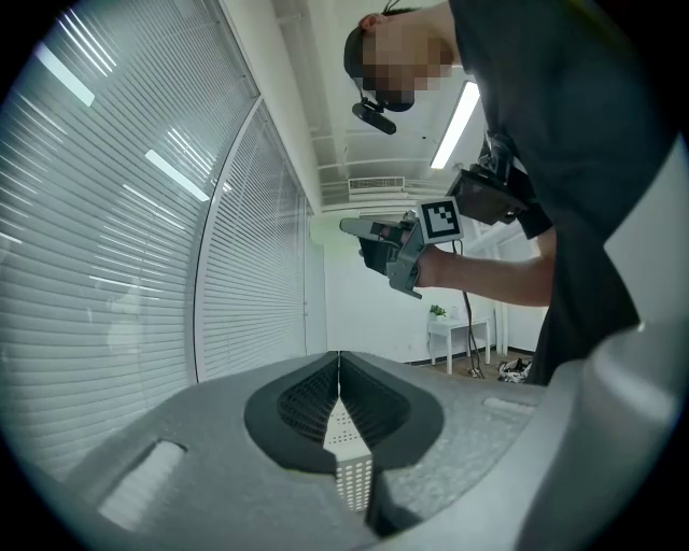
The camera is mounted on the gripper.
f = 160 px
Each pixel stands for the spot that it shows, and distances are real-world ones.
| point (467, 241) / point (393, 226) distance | 3.43 m |
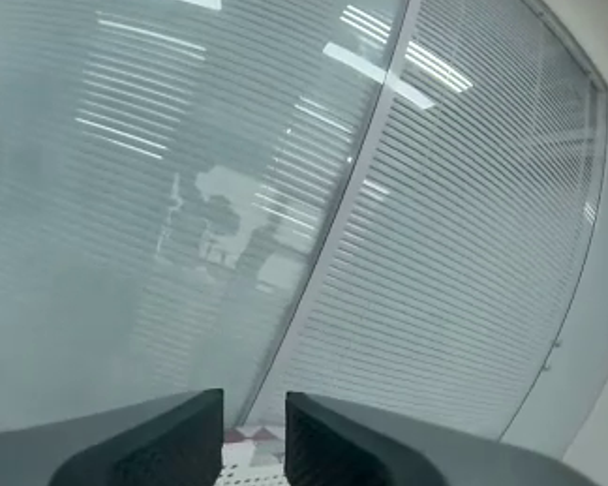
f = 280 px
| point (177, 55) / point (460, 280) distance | 0.92 m |
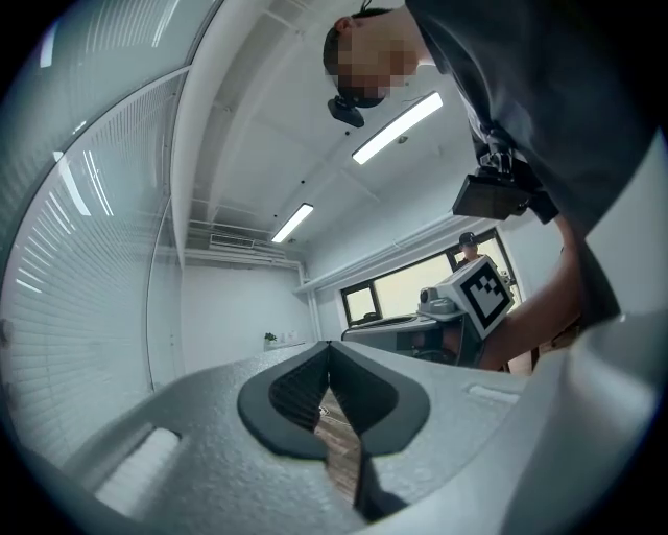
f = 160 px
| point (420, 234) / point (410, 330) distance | 2.77 m |
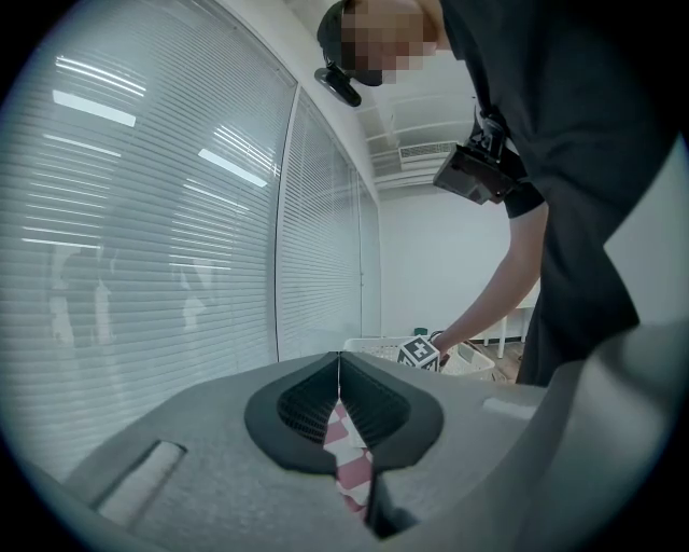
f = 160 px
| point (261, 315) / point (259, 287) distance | 0.11 m |
